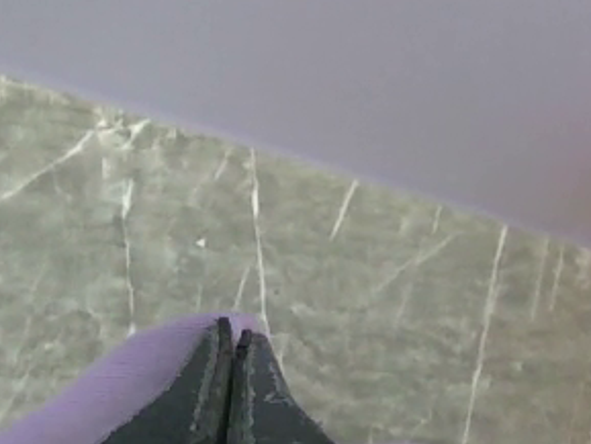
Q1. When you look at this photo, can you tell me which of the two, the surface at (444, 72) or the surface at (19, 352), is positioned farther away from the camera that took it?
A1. surface at (444, 72)

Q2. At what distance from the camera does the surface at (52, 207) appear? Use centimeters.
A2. 54.0

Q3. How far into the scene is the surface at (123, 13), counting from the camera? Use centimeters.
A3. 52.6

